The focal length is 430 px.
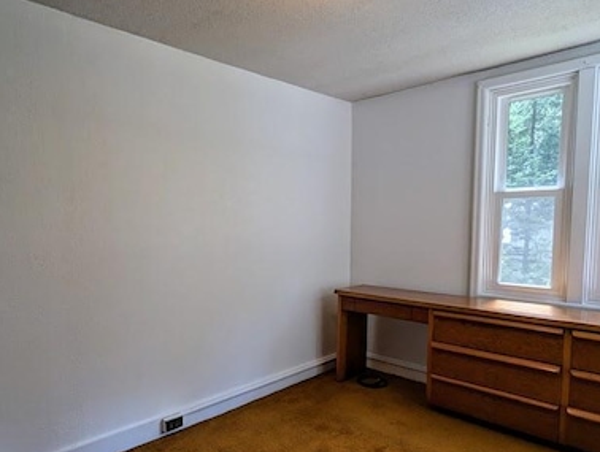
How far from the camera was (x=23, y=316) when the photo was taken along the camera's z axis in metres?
1.91

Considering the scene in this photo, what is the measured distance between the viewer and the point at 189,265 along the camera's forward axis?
2.61m

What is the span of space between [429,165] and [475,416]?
71.4 inches

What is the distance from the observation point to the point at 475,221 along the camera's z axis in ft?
10.4

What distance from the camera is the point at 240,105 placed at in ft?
9.52

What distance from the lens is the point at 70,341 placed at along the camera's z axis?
2.07 metres

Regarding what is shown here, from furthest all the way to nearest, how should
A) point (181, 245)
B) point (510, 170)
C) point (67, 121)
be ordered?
1. point (510, 170)
2. point (181, 245)
3. point (67, 121)

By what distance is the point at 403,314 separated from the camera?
2.98 meters

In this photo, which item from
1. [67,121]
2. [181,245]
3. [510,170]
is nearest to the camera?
[67,121]

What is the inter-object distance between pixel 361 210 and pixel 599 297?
1768 mm

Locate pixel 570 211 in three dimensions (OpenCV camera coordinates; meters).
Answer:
(1.68, -0.08, 2.80)

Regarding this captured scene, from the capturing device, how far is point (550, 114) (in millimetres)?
2978

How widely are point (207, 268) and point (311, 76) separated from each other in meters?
1.55

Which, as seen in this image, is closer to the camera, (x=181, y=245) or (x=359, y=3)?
(x=359, y=3)

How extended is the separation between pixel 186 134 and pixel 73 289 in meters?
1.11

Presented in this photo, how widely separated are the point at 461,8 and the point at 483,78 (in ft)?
3.47

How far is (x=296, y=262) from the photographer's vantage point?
131 inches

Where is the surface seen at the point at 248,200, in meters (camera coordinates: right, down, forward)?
(-0.37, -0.17, 2.95)

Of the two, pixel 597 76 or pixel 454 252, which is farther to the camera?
pixel 454 252

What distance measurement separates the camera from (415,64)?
296 cm

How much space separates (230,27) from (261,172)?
99 cm

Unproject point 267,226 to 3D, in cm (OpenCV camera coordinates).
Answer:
(-25, 1, 310)
